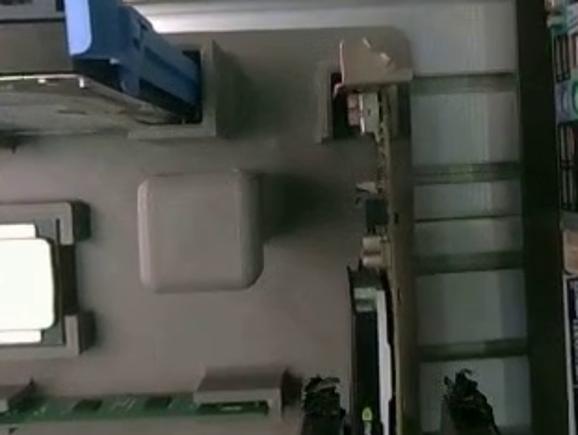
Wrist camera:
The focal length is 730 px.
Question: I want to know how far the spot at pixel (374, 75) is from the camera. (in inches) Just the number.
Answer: 7.7

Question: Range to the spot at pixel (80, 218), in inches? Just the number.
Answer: 12.7

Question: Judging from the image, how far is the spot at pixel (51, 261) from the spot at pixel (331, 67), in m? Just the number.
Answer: 0.140

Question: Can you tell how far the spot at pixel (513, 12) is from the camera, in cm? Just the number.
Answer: 29.8

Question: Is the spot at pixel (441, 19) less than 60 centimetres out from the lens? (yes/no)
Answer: yes

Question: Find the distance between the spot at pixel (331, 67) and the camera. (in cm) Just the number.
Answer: 27.6

